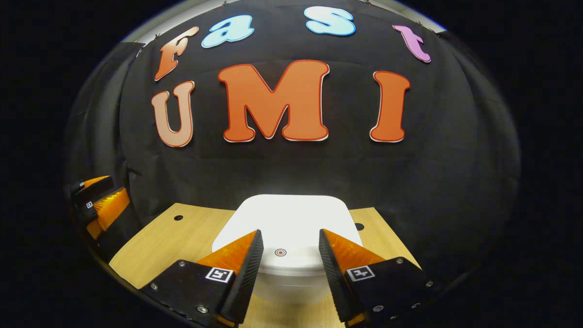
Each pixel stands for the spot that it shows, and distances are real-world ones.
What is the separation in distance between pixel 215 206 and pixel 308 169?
0.49 meters

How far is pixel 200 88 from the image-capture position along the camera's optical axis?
417 millimetres

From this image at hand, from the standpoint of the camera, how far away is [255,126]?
1.566 ft

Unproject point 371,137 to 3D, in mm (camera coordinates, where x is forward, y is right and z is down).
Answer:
(476, 276, -103)

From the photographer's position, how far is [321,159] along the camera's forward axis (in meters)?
0.53

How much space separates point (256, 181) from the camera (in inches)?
23.03

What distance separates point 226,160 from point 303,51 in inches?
20.03

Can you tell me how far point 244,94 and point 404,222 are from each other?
0.90 meters

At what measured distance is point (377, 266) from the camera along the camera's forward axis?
0.207 feet

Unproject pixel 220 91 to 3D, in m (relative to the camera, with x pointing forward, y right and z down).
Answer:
(0.424, -0.233, -0.275)

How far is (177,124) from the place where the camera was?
483mm

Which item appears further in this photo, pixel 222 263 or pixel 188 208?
pixel 188 208

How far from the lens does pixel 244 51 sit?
0.36 meters

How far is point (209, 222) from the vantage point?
574 mm

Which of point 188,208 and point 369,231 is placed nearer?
point 369,231

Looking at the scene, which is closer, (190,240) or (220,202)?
(190,240)

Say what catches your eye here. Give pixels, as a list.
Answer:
- white bin [287, 219]

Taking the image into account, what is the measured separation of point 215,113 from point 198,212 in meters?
0.54
